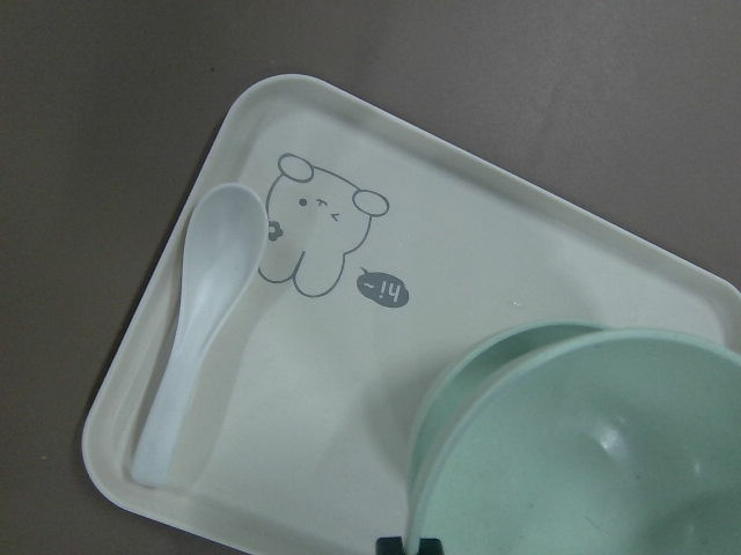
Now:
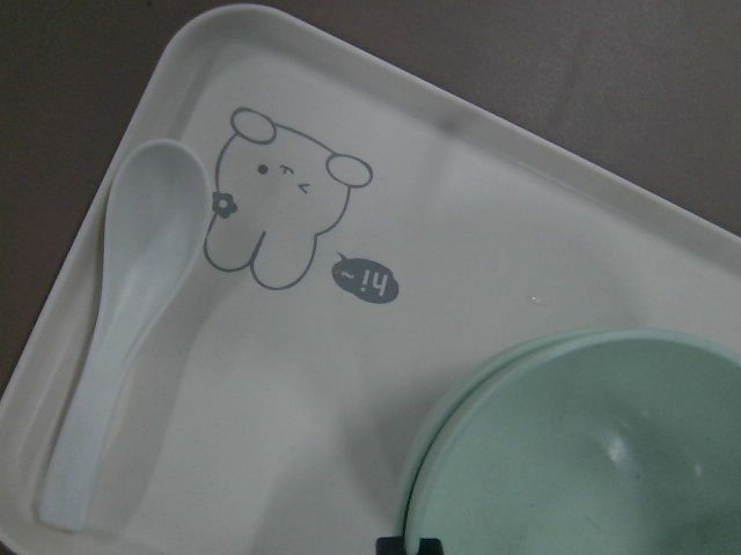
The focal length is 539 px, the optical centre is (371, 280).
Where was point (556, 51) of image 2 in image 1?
[534, 106]
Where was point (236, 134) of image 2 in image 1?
[282, 175]
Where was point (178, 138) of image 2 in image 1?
[238, 179]
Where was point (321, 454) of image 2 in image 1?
[348, 426]
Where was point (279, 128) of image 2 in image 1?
[316, 170]
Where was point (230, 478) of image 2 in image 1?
[278, 444]
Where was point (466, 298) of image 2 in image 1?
[461, 304]
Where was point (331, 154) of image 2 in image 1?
[356, 190]
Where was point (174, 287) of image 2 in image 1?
[237, 296]
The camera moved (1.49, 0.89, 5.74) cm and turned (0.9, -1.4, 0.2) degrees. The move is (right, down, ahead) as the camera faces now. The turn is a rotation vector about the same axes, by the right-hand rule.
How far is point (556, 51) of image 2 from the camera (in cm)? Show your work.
In image 1: (534, 106)
Lens distortion: small
With the camera's turn undone = (534, 106) rotated by (-0.9, 1.4, -0.2) degrees = (547, 113)
Disparity in y = 113 - 51 = 62 px
Pixels from centre = 113 - 280 = -167 px
Depth = (focal length · move down - pixels from centre · move ahead) / disparity = (539 · 0.89 - (-167) · 5.74) / 62 = (479.71 - (-958.58)) / 62 = 1438.29 / 62 = 23.2 cm
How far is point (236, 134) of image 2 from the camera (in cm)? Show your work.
In image 1: (282, 175)
Lens distortion: small
With the camera's turn undone = (282, 175) rotated by (-0.9, 1.4, -0.2) degrees = (295, 184)
Disparity in x = 295 - 236 = 59 px
Pixels from centre = 295 - 371 = -76 px
Depth = (focal length · move right - pixels from centre · move ahead) / disparity = (539 · 1.49 - (-76) · 5.74) / 59 = (803.11 - (-436.24)) / 59 = 1239.35 / 59 = 21.0 cm
